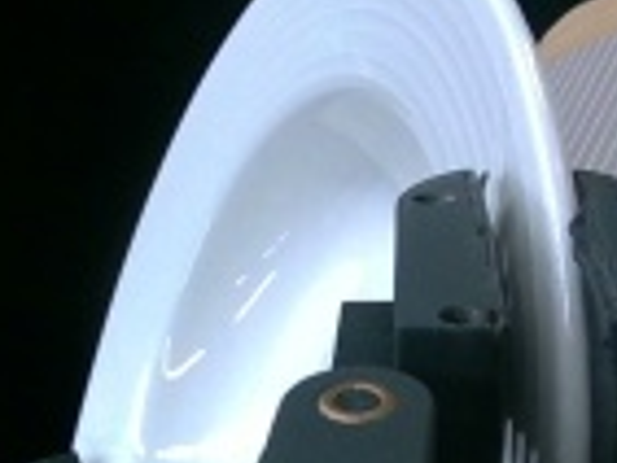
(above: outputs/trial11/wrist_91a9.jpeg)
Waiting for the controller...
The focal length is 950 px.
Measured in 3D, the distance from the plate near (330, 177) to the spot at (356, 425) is 136 mm.
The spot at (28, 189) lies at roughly 1152 mm from the camera.
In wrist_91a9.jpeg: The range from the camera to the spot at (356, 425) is 68 mm.
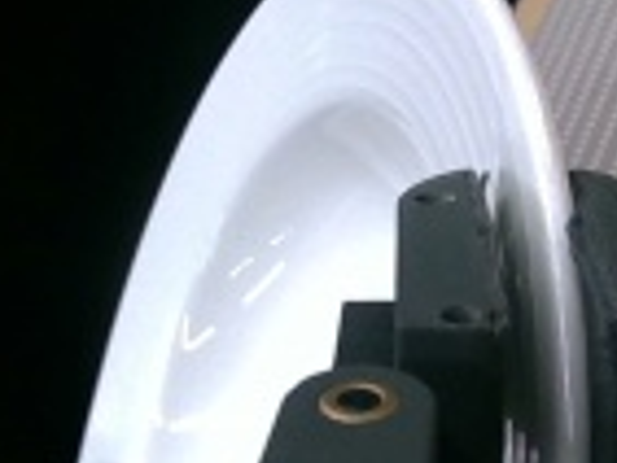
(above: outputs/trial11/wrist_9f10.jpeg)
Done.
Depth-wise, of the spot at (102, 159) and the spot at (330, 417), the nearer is the spot at (330, 417).
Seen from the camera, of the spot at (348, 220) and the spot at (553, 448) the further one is the spot at (348, 220).
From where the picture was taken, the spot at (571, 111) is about 355 mm away.
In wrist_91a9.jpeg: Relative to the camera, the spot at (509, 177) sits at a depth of 104 mm.
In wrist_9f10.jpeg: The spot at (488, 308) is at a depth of 78 mm.
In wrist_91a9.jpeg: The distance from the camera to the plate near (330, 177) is 202 mm.
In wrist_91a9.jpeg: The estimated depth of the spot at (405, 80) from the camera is 166 mm.
